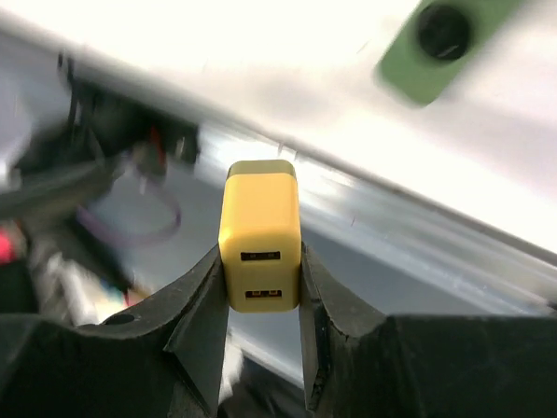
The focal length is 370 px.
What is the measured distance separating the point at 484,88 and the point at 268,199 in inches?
8.19

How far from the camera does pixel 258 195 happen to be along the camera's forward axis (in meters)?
0.127

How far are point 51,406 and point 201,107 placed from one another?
393 mm

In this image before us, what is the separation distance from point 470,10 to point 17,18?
20.40 inches

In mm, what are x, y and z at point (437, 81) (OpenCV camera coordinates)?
(103, -82, 235)

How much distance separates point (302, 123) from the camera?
34.5 centimetres

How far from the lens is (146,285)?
2.775 ft

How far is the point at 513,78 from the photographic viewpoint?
239 millimetres

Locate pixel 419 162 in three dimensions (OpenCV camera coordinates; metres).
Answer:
(0.120, -0.039, 0.311)

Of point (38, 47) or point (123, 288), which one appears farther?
point (123, 288)

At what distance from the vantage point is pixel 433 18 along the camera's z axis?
0.212 meters

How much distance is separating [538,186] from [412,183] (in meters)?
0.093

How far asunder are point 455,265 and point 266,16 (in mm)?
289

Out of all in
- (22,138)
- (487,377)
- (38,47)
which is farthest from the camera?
(22,138)

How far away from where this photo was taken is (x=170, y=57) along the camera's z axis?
373 millimetres

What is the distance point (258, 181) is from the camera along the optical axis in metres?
0.132

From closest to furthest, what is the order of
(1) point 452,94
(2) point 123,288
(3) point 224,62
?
(1) point 452,94, (3) point 224,62, (2) point 123,288

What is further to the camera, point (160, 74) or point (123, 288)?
point (123, 288)

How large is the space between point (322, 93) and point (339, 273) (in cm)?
23.5

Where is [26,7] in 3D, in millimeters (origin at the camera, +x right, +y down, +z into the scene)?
(-301, -241, 432)

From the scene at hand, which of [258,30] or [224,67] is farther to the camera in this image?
[224,67]

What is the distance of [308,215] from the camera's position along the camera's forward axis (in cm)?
41.9

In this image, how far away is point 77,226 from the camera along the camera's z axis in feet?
2.493
